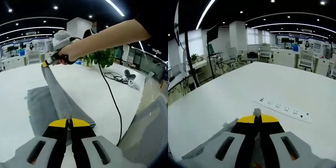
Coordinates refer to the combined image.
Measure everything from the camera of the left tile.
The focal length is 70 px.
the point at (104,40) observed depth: 6.5 in
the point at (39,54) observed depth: 86.8 in
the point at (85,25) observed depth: 115.0 in
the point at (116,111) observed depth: 12.5 in
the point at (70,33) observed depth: 123.7 in
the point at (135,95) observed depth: 18.7 in
